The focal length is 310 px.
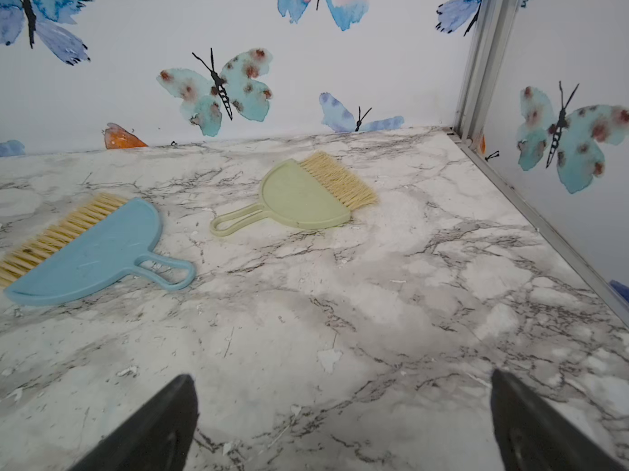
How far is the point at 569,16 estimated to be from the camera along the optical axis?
29.4cm

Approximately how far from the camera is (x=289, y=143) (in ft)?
1.399

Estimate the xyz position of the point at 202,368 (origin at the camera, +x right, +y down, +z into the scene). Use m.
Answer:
(-0.071, 0.079, 0.206)

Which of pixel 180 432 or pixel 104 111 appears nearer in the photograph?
pixel 180 432

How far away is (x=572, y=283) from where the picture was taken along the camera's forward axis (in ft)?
0.777

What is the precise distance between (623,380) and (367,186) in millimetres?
241

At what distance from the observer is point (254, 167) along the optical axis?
383mm

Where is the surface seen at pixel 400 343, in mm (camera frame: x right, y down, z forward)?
(60, 69, 210)

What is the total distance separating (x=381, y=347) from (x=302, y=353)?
5.4 cm

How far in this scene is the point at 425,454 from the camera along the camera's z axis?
16.5 cm

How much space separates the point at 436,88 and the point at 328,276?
0.348m

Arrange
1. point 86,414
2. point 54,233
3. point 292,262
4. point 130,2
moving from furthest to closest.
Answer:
1. point 130,2
2. point 54,233
3. point 292,262
4. point 86,414

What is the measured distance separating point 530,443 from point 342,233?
0.721 feet

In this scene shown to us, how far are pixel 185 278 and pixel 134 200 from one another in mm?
125

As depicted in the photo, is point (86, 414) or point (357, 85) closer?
point (86, 414)

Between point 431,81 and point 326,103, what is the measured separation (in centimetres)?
15.9

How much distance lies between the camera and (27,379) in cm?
20.7

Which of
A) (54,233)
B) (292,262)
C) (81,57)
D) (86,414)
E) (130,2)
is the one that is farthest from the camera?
(81,57)

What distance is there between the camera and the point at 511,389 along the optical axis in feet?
0.285

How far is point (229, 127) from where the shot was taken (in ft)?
1.485

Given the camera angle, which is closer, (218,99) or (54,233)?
(54,233)

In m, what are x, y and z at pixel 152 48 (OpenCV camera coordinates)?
(-0.203, -0.221, 0.389)

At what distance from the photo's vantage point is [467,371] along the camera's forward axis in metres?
0.194
